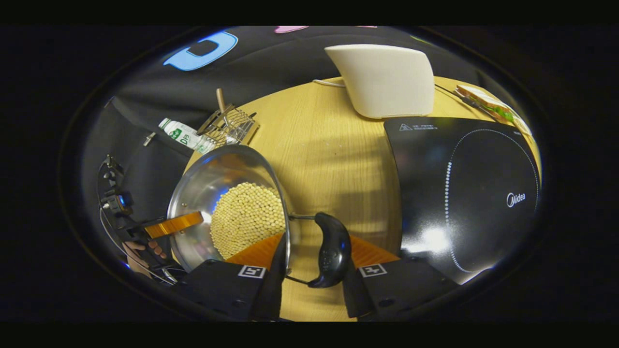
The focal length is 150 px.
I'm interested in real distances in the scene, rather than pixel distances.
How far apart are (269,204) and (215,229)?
133mm

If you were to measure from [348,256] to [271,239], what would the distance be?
7.3cm

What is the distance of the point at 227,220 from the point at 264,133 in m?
0.206

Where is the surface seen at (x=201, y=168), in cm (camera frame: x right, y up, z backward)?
(-18.8, 3.3, -19.8)

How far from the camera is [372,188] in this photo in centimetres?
16.0

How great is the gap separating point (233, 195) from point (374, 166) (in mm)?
221

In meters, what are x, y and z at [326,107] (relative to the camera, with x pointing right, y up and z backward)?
(0.031, 0.172, -0.242)

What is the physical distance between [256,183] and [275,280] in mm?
174

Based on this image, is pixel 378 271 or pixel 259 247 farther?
pixel 259 247

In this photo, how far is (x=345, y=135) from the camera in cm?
20.0

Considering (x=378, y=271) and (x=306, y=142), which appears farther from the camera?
(x=306, y=142)

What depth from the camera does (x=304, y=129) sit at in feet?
0.764

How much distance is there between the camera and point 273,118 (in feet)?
0.943

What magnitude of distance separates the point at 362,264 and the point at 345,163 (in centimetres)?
14.1

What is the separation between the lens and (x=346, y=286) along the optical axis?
0.064 meters

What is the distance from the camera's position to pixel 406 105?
0.128 metres

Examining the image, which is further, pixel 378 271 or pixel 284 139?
pixel 284 139

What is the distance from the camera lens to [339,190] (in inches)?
6.88

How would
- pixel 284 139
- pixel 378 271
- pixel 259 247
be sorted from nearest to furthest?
pixel 378 271 < pixel 259 247 < pixel 284 139

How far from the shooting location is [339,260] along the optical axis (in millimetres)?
84

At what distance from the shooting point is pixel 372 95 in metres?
0.140

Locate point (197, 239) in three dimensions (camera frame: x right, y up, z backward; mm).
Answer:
(-219, -120, -193)

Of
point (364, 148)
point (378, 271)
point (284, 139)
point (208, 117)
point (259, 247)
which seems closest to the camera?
point (378, 271)
